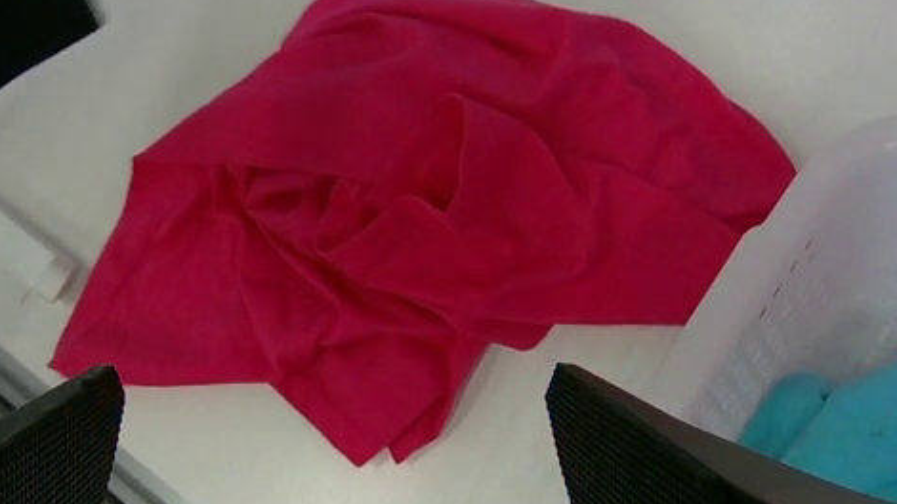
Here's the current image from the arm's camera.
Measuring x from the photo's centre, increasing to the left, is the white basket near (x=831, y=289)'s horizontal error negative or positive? negative
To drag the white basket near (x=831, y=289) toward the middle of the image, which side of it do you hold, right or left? left
